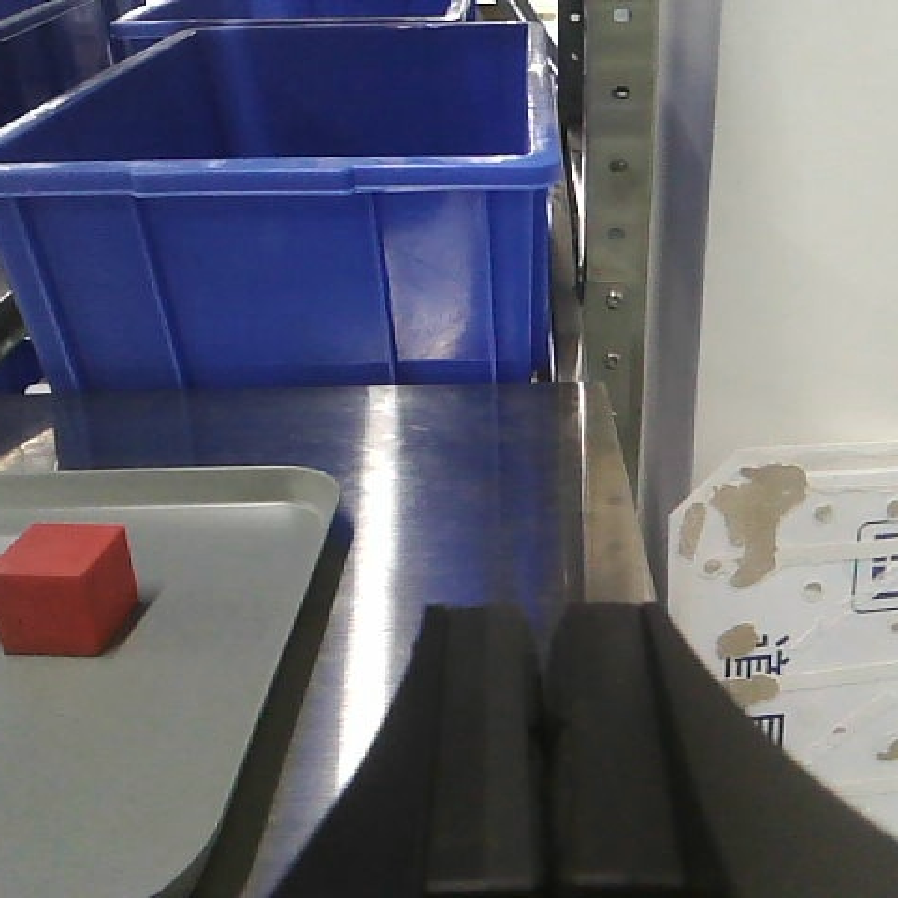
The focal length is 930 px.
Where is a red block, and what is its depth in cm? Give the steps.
Position in the image: (62, 590)
Edge pixels: (61, 524), (61, 655)
Size in pixels = 655 - 524 = 131 px
Actual size ~ 4.9 cm
Depth = focal length * actual size / size in pixels = 930 * 4.9 / 131 = 34.8 cm
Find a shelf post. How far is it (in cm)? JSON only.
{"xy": [616, 208], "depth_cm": 68.2}
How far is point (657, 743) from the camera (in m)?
0.086
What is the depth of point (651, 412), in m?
0.869
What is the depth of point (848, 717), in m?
0.943
